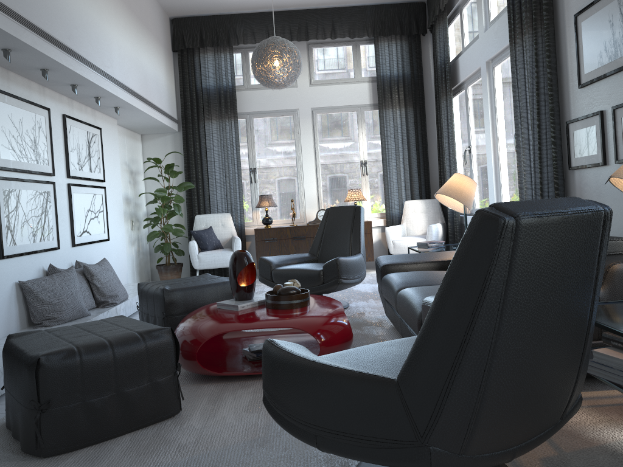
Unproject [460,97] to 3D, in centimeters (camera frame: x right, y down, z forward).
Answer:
(171, -131, 618)

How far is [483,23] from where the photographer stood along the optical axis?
16.7 ft

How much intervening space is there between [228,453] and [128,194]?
4.86 metres

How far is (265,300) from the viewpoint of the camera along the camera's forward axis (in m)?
2.93

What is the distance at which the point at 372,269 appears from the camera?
6.67 meters

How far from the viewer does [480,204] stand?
5.73 meters

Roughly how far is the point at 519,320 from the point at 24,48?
322cm

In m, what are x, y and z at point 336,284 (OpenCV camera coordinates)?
(0.18, 0.53, 3.93)

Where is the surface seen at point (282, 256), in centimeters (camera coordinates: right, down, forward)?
(-24, 38, 455)

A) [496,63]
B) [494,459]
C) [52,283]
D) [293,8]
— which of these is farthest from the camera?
[293,8]

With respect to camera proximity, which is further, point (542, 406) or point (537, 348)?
point (542, 406)

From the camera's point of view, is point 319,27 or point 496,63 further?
point 319,27

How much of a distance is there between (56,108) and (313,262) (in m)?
2.42

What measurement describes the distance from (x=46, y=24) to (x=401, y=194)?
448cm

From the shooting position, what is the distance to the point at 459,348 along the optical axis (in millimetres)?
1125

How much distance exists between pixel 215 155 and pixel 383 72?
7.70 feet

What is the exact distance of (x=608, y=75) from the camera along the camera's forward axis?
10.1ft

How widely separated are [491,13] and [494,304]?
15.0ft

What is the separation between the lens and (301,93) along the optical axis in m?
6.88

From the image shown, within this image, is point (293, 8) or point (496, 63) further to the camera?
point (293, 8)

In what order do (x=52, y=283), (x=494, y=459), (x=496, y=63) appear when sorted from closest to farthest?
1. (x=494, y=459)
2. (x=52, y=283)
3. (x=496, y=63)

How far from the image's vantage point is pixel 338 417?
1314mm

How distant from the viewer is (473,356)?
44.2 inches
